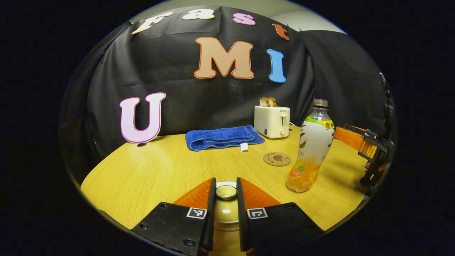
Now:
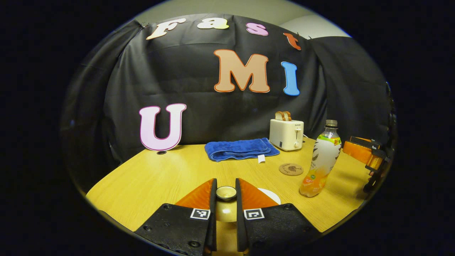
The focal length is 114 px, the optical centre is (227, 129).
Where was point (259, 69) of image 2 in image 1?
[242, 55]
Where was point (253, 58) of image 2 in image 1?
[237, 45]
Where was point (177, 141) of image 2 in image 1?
[156, 131]
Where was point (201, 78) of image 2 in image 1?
[181, 66]
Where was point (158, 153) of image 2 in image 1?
[138, 145]
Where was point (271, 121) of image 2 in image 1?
[255, 107]
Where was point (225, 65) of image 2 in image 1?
[206, 52]
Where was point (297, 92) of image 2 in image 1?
[283, 79]
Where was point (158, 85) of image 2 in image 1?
[139, 75]
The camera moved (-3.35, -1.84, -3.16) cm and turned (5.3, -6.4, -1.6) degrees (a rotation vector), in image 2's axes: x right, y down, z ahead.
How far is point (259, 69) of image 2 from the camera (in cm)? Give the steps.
Match in image 1: (242, 55)
Lens distortion: too large to triangulate
Depth ≈ 62.3 cm
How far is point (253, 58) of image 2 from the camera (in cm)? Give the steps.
Match in image 1: (237, 45)
Lens distortion: too large to triangulate
Depth ≈ 59.1 cm
